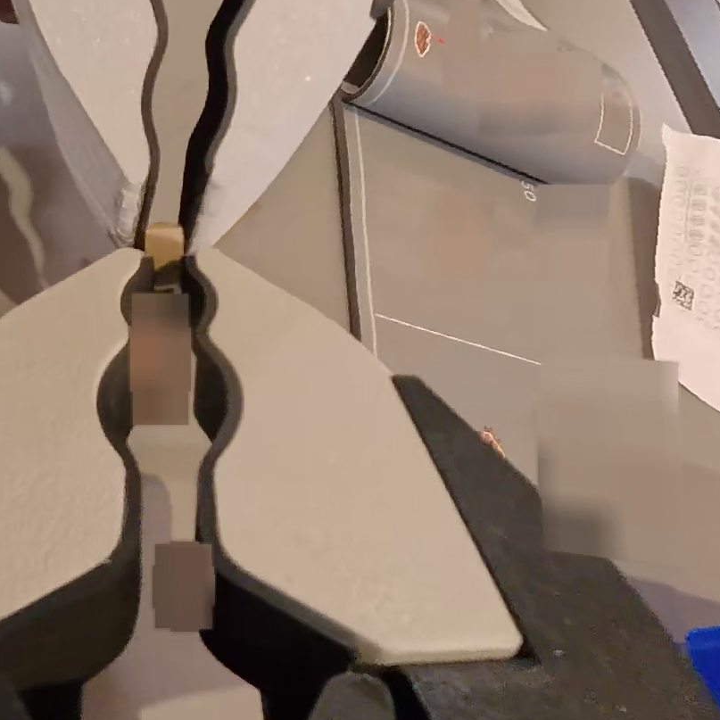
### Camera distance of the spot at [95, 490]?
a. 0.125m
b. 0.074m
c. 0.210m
b

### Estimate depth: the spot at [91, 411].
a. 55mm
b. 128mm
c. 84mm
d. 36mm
c

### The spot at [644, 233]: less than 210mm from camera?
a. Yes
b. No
b

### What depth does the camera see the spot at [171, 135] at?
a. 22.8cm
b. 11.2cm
a

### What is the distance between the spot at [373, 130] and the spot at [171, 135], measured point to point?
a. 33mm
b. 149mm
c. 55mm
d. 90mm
d

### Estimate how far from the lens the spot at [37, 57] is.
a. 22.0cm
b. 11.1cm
b

